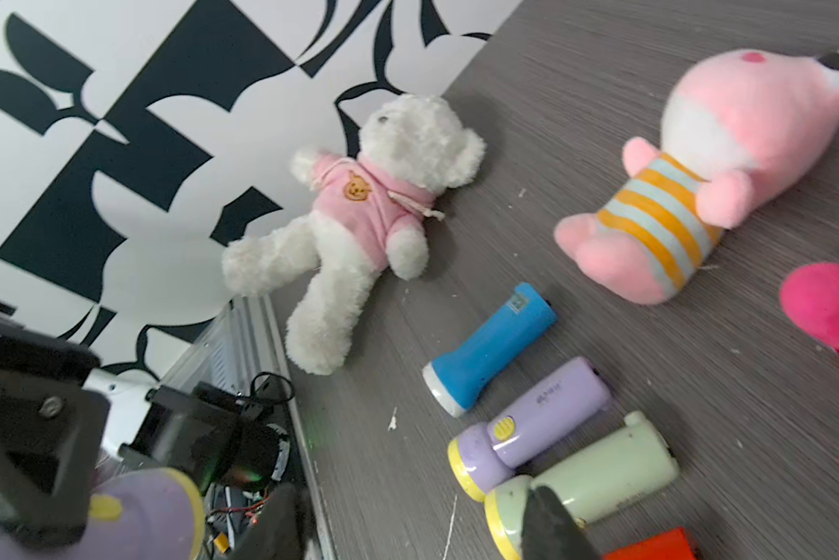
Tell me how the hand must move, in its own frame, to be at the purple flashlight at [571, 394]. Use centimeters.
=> 9.8 centimetres right, 16.0 centimetres down, 19.2 centimetres forward
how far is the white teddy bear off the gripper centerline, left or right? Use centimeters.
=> 6.9 centimetres left
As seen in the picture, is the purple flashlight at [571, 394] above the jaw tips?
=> yes
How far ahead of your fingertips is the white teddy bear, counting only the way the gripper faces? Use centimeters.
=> approx. 41.4 centimetres
